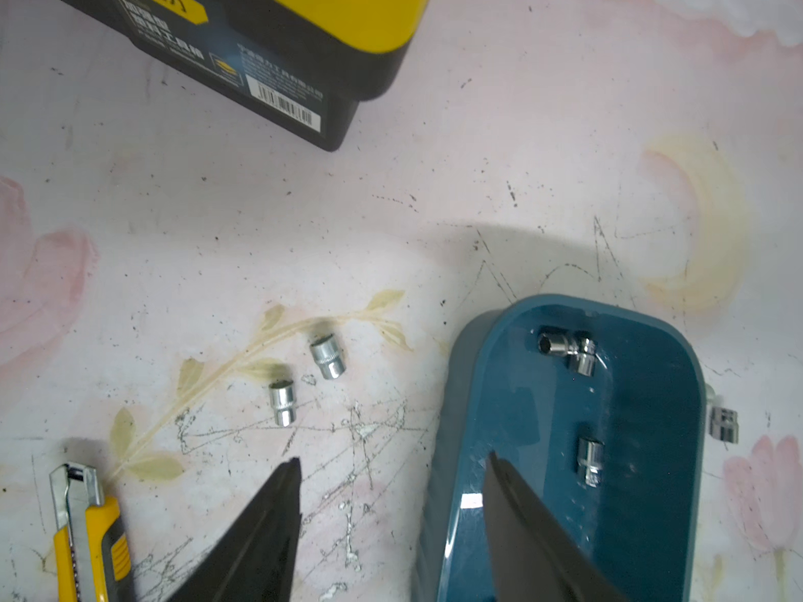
### If the gripper were to line up with the small socket near (327, 353), would it shift left or right?
left

### How far off is the small socket near (327, 353) from whoever took this picture? Roughly is fine. Don't use digits.
eight inches

